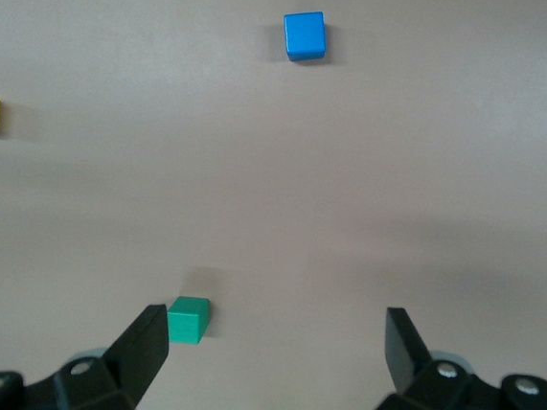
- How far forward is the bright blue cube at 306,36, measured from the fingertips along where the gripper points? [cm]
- 33.5 cm
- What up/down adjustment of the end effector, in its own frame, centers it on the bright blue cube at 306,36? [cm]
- 20.7 cm up
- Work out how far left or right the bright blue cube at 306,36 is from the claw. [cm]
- 1.5 cm right
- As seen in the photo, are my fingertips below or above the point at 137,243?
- below
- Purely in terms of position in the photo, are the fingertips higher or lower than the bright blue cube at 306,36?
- lower
